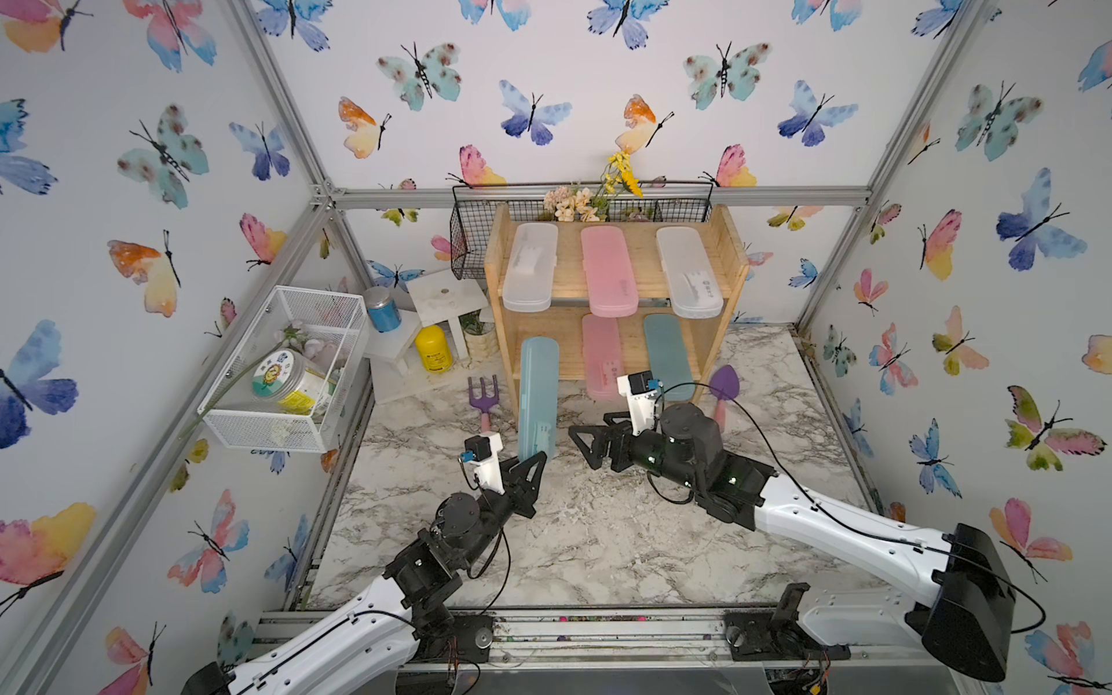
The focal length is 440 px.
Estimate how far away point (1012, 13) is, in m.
0.685
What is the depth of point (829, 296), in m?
1.150
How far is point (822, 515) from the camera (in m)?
0.492
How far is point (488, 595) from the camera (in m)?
0.802
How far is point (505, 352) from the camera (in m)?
0.806
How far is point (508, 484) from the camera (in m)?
0.657
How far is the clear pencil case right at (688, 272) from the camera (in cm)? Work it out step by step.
True size ≈ 7.8 cm
Endpoints: (665, 278), (712, 266)
Size in the image = √((712 − 665)² + (278 − 266)²) = 49 px
Depth = focal length × true size / size in the image = 440 × 7.8 / 49 = 70.0 cm
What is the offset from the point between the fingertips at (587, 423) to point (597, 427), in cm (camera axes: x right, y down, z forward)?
1.1, -0.6, -9.6
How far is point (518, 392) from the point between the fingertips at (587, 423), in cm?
12.6
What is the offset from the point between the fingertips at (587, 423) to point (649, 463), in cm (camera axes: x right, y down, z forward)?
8.6, 4.4, -9.7
